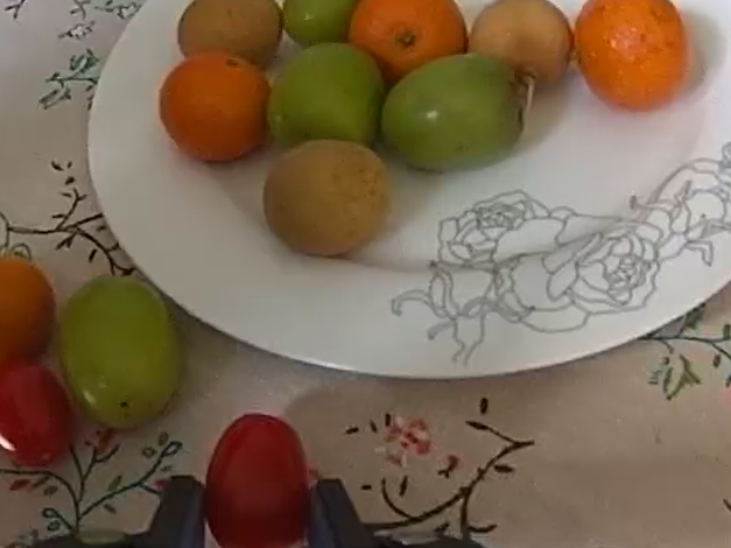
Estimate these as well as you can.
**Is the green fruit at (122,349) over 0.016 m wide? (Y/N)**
Y.

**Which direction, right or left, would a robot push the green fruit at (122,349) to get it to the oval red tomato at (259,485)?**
Right.

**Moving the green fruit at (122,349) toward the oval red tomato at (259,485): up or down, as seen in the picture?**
Down.

